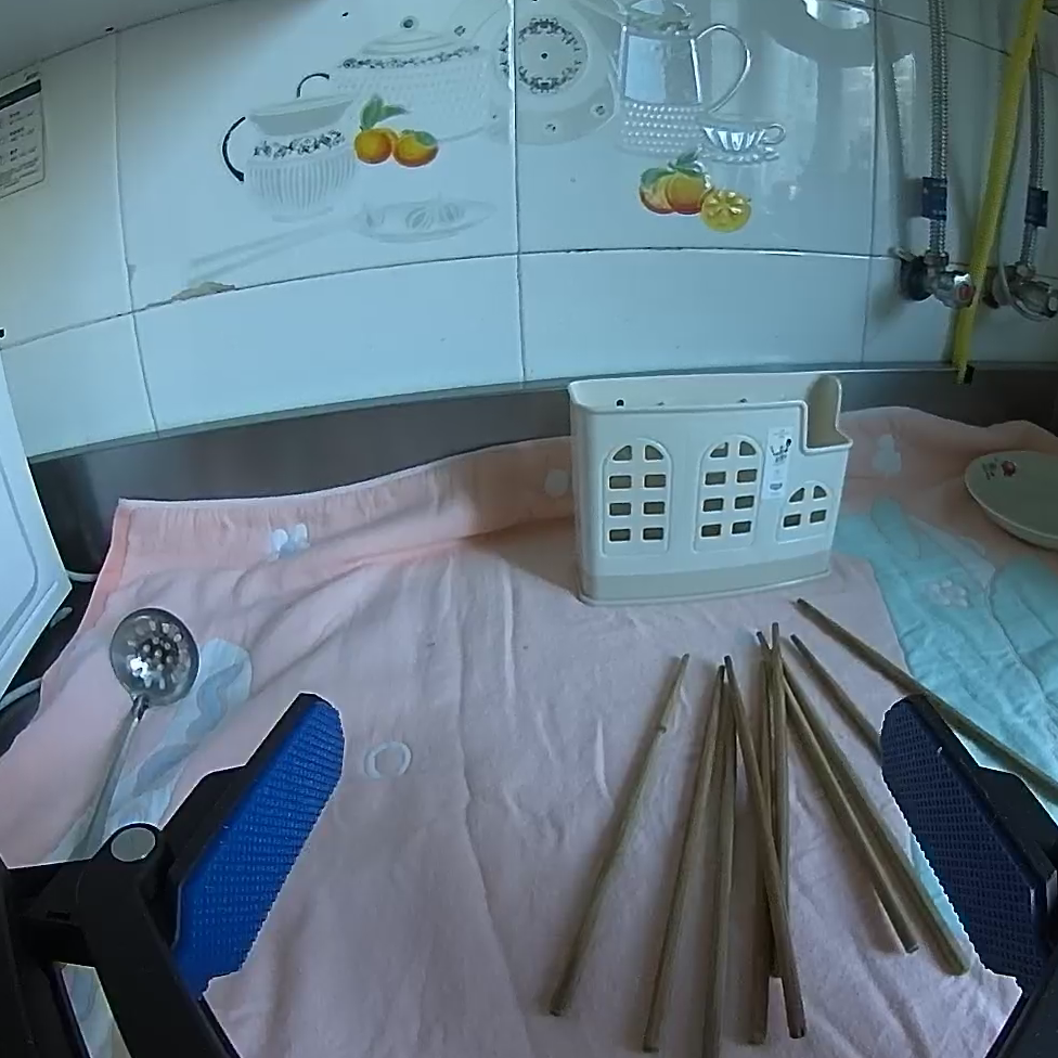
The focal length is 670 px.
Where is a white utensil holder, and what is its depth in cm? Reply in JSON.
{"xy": [710, 485], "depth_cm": 43.0}
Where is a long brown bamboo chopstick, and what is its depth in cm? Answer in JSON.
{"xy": [644, 763], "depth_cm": 33.0}
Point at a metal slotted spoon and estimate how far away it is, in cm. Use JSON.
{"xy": [156, 656], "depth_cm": 35.1}
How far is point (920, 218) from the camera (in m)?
0.563
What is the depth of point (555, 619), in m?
0.446
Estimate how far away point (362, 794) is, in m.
0.305
